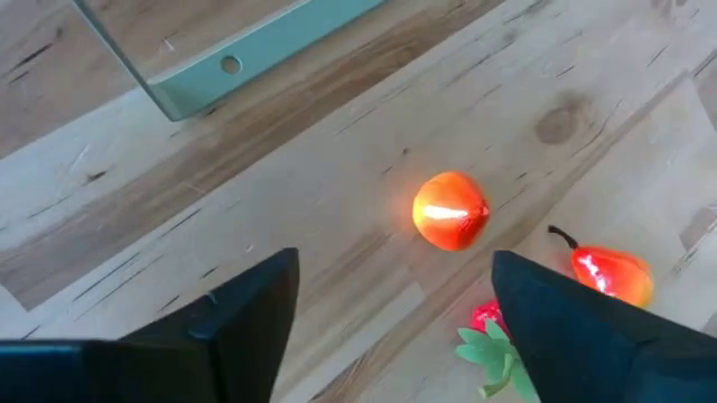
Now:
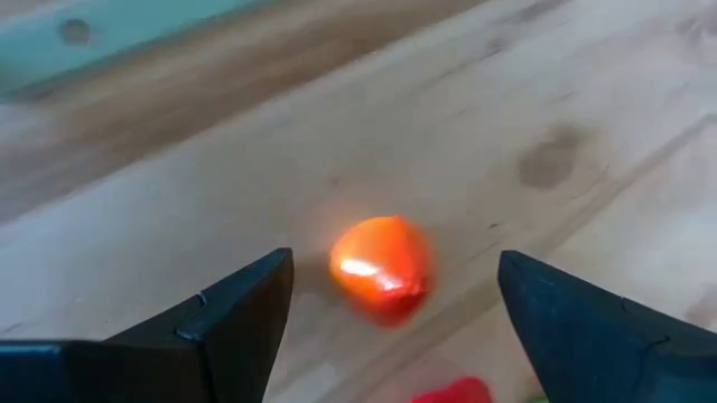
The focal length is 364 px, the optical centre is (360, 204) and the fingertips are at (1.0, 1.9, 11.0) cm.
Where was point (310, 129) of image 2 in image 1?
[383, 116]
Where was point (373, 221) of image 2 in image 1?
[439, 176]
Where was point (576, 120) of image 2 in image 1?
[575, 89]
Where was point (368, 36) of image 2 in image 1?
[417, 43]
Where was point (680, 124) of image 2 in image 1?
[660, 83]
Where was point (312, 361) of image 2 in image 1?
[405, 281]
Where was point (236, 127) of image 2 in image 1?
[334, 119]
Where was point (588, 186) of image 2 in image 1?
[591, 139]
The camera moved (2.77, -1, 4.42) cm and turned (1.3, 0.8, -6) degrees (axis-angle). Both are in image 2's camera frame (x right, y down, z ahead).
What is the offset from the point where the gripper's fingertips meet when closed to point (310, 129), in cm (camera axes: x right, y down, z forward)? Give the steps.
In image 1: (383, 116)
Lens distortion: small
Without the rotation = (383, 116) rotated by (-1.3, -0.8, 6) degrees = (386, 127)
Parallax in x = 386 - 310 = 76 px
Pixels from centre = 386 - 360 = 26 px
Depth = (focal length * move right - pixels from centre * move ahead) / parallax = (364 * 2.77 - 26 * 4.42) / 76 = (1008.28 - 114.92) / 76 = 893.36 / 76 = 11.8 cm
Right of the camera = (x - centre x) * depth / focal length = (310 - 360) * 11.8 / 364 = -1.6 cm
Down from the camera = (y - centre y) * depth / focal length = (129 - 204) * 11.8 / 364 = -2.4 cm
From the fingertips = (right, down, depth) - fingertips = (-1.6, -2.4, 11.8) - (1.0, 1.9, 11.0) = (-2.6, -4.3, 0.8) cm
Between the fingers? no
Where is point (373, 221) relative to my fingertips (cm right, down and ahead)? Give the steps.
In image 1: (439, 176)
Lens distortion: small
Without the rotation = (439, 176) rotated by (-1.3, -0.8, 6) degrees = (436, 192)
Parallax in x = 436 - 373 = 63 px
Pixels from centre = 436 - 360 = 76 px
Depth = (focal length * move right - pixels from centre * move ahead) / parallax = (364 * 2.77 - 76 * 4.42) / 63 = (1008.28 - 335.92) / 63 = 672.36 / 63 = 10.7 cm
Right of the camera = (x - centre x) * depth / focal length = (373 - 360) * 10.7 / 364 = 0.4 cm
Down from the camera = (y - centre y) * depth / focal length = (221 - 204) * 10.7 / 364 = 0.5 cm
From the fingertips = (right, down, depth) - fingertips = (0.4, 0.5, 10.7) - (1.0, 1.9, 11.0) = (-0.6, -1.4, -0.3) cm
Between the fingers? maybe
